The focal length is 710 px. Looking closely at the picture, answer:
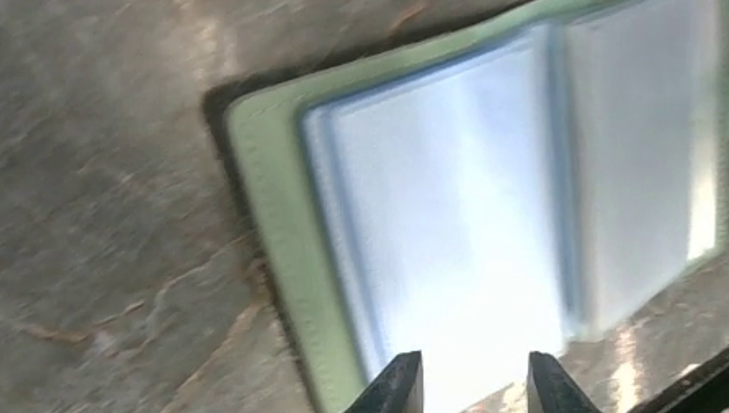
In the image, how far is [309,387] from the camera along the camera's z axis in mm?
173

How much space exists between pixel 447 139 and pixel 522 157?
24mm

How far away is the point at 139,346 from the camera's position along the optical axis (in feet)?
0.50

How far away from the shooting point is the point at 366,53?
0.16 m

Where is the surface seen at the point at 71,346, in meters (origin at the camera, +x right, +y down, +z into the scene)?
(-0.056, 0.028, 0.145)

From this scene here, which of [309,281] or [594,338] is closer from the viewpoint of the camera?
[309,281]

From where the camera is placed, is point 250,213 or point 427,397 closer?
point 250,213

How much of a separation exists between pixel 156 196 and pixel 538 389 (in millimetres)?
82

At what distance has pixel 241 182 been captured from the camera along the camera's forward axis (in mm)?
153

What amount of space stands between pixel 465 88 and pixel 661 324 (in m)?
0.13

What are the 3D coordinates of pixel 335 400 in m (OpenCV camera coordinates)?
(-0.007, 0.048, 0.175)

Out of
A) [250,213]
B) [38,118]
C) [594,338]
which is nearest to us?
[38,118]

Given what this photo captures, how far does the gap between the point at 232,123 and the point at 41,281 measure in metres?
0.05

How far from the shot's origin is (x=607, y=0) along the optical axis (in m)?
0.19

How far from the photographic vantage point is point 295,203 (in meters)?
0.16

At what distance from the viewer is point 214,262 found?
15.4 centimetres

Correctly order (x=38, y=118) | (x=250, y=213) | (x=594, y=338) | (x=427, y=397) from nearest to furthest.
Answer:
(x=38, y=118) → (x=250, y=213) → (x=427, y=397) → (x=594, y=338)

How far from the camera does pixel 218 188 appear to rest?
0.15 metres

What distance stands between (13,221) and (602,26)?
14.0 centimetres

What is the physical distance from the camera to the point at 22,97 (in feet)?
0.43

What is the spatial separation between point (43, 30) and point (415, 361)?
86mm

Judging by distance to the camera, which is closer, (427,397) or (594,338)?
(427,397)

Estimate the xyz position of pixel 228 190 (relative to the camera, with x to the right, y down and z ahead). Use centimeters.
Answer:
(-2.7, -0.3, 15.2)
